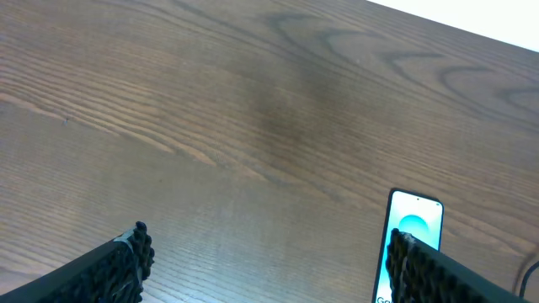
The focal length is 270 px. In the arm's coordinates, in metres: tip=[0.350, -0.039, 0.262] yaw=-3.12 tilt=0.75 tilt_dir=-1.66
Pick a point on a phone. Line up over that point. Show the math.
Phone: pixel (414, 213)
Going straight down, the gripper lands at: (249, 237)
Gap right in the image ≈ 0.223 m
Gap up in the image ≈ 0.031 m
Image right, in the arm's axes = (cos(yaw), sin(yaw)) = (cos(-3.12), sin(-3.12)) = (-1.000, -0.022)
Image up, in the arm's axes = (-sin(yaw), cos(yaw)) = (0.022, -1.000)
Move = gap right · image right + gap up · image up = 0.223 · (-1.000, -0.022) + 0.031 · (0.022, -1.000) = (-0.222, -0.036) m
New position = tip + move = (0.350, -0.039) + (-0.222, -0.036) = (0.128, -0.075) m
Distance to move = √((-0.222)² + (-0.036)²) = 0.225 m
Lined up to begin with (within 0.02 m)? 0.225 ≥ 0.02, so no
